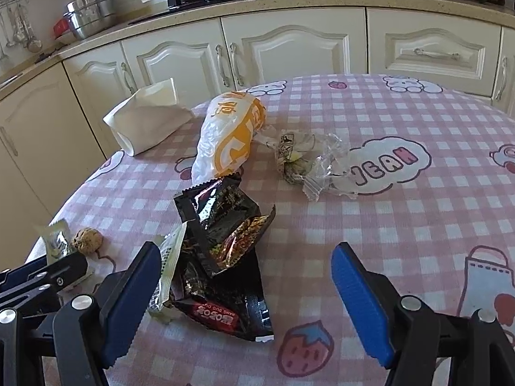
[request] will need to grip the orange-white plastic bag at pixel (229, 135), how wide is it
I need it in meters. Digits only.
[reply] 0.040
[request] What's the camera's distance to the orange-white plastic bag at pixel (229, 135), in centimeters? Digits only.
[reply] 20.0
